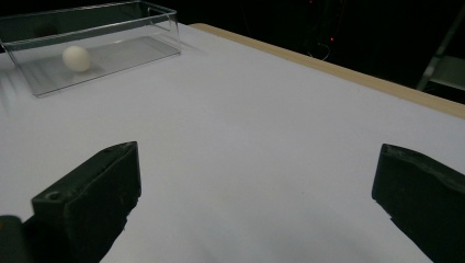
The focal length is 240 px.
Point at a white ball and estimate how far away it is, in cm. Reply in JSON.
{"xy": [76, 56], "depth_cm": 37.4}
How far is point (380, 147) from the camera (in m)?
0.25
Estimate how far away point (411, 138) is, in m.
0.26
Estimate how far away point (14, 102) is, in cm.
33.4
